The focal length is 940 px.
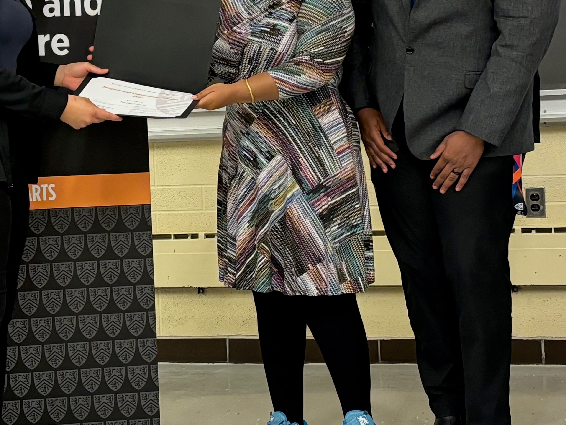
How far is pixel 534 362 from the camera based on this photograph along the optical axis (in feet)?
12.4

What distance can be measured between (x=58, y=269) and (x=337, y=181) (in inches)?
31.3

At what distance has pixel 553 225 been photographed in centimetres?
371

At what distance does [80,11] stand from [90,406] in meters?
1.08

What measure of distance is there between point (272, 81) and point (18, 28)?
25.5 inches

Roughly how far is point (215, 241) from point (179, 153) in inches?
17.3

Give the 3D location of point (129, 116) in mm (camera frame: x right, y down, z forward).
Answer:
(-396, -247, 2395)

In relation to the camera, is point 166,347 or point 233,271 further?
point 166,347

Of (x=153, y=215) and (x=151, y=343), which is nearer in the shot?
(x=151, y=343)

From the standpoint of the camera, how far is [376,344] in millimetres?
3876

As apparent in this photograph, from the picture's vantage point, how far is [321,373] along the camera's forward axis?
12.3ft

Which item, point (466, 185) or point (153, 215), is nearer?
point (466, 185)

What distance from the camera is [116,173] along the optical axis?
8.32 ft

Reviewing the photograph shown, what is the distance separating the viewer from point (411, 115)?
8.08 feet

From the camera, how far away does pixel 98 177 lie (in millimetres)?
2530

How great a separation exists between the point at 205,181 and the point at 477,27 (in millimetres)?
1688

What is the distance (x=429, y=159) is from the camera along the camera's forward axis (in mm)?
2512

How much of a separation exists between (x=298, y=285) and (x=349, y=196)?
272 millimetres

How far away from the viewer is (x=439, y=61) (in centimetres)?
244

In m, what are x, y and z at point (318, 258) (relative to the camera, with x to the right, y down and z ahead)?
(0.09, 0.12, 2.50)

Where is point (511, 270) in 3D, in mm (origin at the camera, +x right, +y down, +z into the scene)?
(884, 225, 3763)
